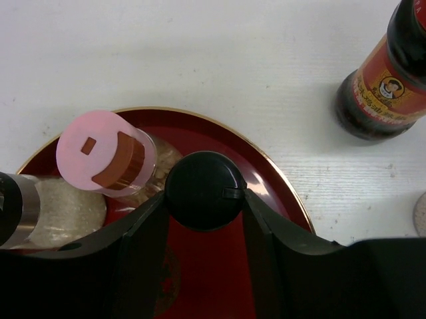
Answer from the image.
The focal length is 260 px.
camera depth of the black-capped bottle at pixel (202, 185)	13.1 cm
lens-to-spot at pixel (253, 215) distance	10.4 cm
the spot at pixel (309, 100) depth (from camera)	24.9 cm
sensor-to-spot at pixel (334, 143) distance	23.8 cm
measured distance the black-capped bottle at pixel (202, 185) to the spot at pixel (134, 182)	4.7 cm
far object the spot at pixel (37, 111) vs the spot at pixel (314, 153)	the spot at pixel (37, 111)
